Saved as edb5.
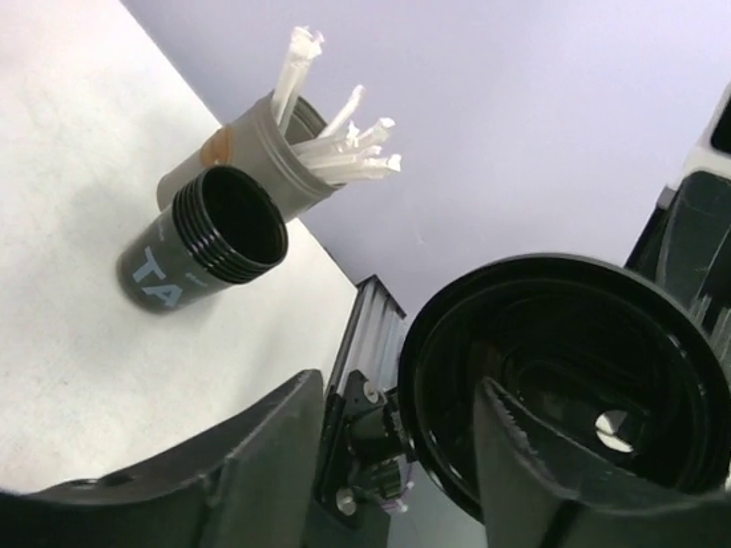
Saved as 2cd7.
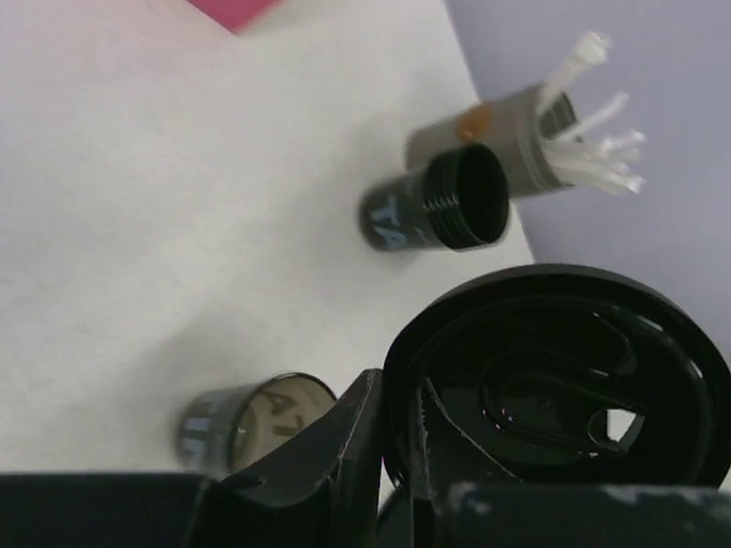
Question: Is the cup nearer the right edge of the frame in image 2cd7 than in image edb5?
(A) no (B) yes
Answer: B

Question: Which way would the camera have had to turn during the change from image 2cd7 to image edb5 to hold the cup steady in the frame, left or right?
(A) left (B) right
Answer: A

